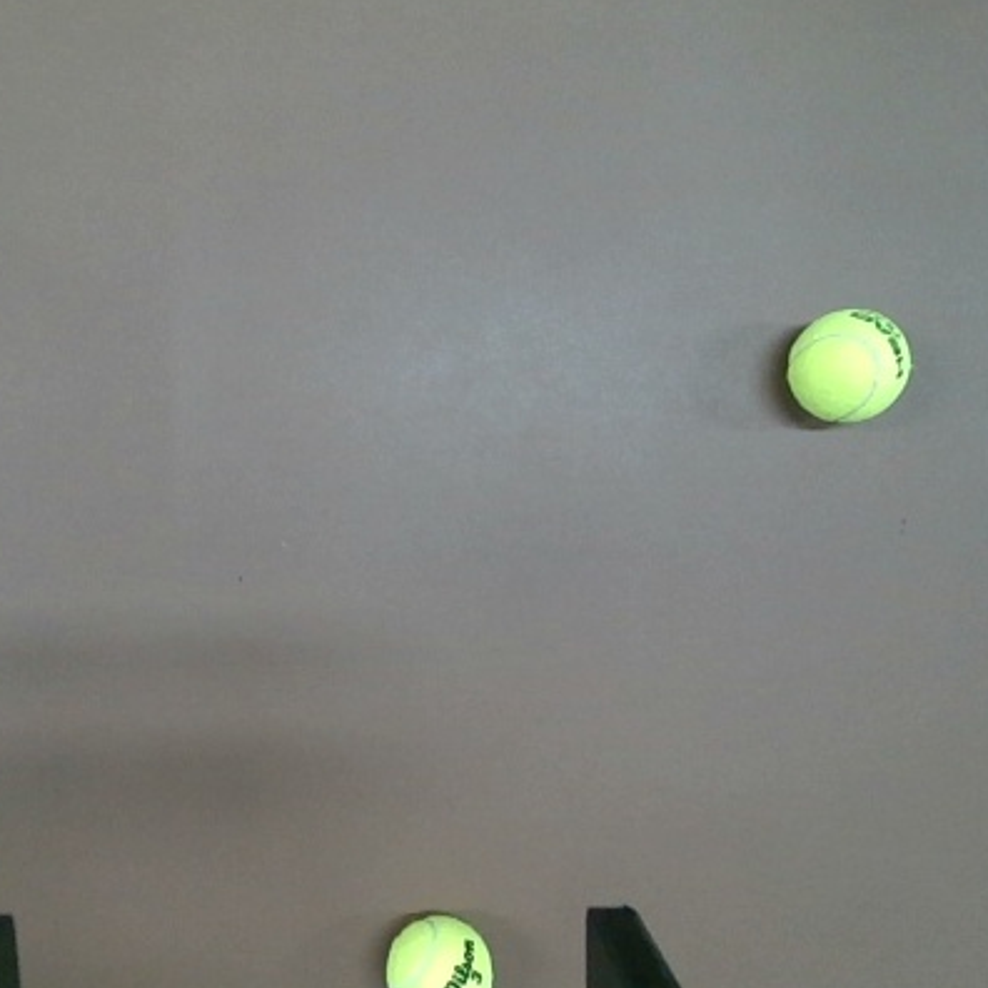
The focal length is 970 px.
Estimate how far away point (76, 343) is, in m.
0.609
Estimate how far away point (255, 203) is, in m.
0.600
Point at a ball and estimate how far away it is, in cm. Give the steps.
Location: (852, 355)
Edge pixels: (809, 325), (888, 404)
Apparent size = √((888 - 809)² + (404 - 325)²) = 112 px
Physical size ≈ 6.6 cm
Depth = focal length × physical size / apparent size = 970 × 6.6 / 112 = 57.2 cm
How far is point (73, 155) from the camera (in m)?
0.596
